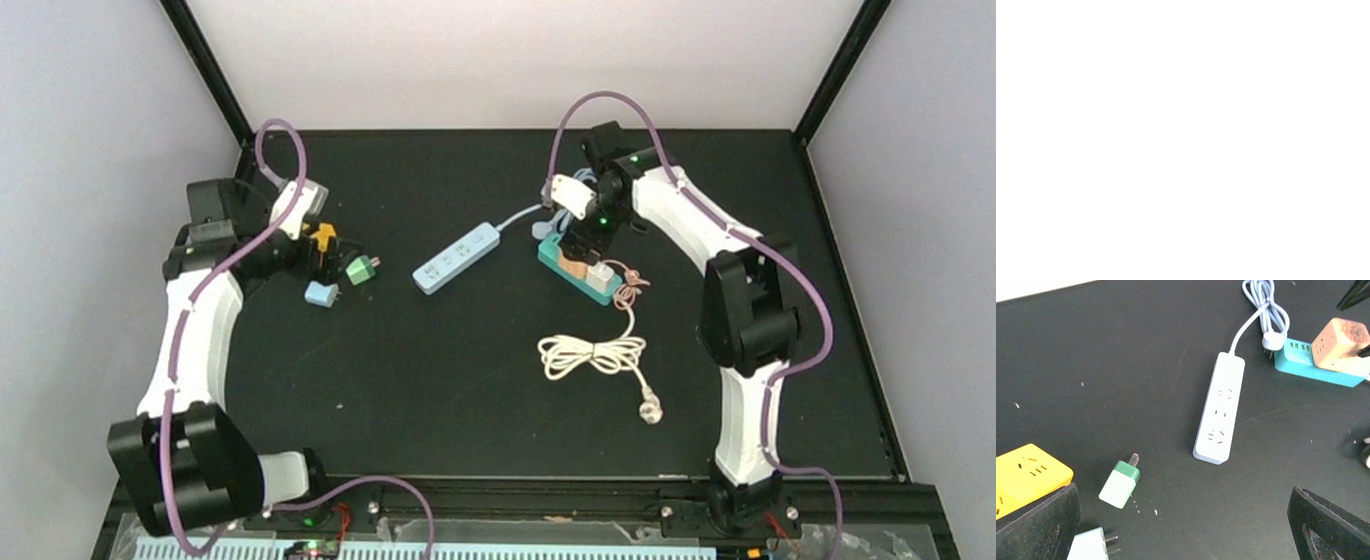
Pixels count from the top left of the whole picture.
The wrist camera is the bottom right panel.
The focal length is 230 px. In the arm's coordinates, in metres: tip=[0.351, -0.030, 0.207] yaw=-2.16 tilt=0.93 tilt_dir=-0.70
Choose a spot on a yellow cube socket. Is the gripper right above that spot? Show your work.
Yellow cube socket: at (1028, 476)
Going straight down, the gripper lands at: (1159, 525)
Gap right in the image ≈ -0.126 m
Gap up in the image ≈ 0.035 m
Image right, in the arm's axes = (cos(yaw), sin(yaw)) = (cos(-2.16), sin(-2.16)) = (-0.556, -0.831)
Image up, in the arm's axes = (-sin(yaw), cos(yaw)) = (0.831, -0.556)
Move = gap right × image right + gap up × image up = -0.126 × (-0.556, -0.831) + 0.035 × (0.831, -0.556) = (0.099, 0.085) m
New position = tip + move = (0.351, -0.030) + (0.099, 0.085) = (0.450, 0.055) m
Length of the move = √(0.099² + 0.085²) = 0.130 m
Lined up (within 0.02 m)? 0.130 ≥ 0.02, so no
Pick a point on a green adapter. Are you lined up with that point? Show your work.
Green adapter: at (1119, 483)
Going straight down, the gripper lands at: (1159, 525)
Gap right in the image ≈ -0.047 m
Gap up in the image ≈ 0.038 m
Image right, in the arm's axes = (cos(yaw), sin(yaw)) = (cos(-2.16), sin(-2.16)) = (-0.556, -0.831)
Image up, in the arm's axes = (-sin(yaw), cos(yaw)) = (0.831, -0.556)
Move = gap right × image right + gap up × image up = -0.047 × (-0.556, -0.831) + 0.038 × (0.831, -0.556) = (0.058, 0.018) m
New position = tip + move = (0.351, -0.030) + (0.058, 0.018) = (0.409, -0.012) m
Length of the move = √(0.058² + 0.018²) = 0.061 m
Lined up (within 0.02 m)? 0.061 ≥ 0.02, so no
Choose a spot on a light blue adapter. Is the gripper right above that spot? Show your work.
Light blue adapter: at (1090, 549)
Going straight down, the gripper lands at: (1159, 525)
Gap right in the image ≈ -0.069 m
Gap up in the image ≈ -0.024 m
Image right, in the arm's axes = (cos(yaw), sin(yaw)) = (cos(-2.16), sin(-2.16)) = (-0.556, -0.831)
Image up, in the arm's axes = (-sin(yaw), cos(yaw)) = (0.831, -0.556)
Move = gap right × image right + gap up × image up = -0.069 × (-0.556, -0.831) + (-0.024) × (0.831, -0.556) = (0.018, 0.071) m
New position = tip + move = (0.351, -0.030) + (0.018, 0.071) = (0.369, 0.041) m
Length of the move = √(0.018² + 0.071²) = 0.073 m
Lined up (within 0.02 m)? 0.073 ≥ 0.02, so no
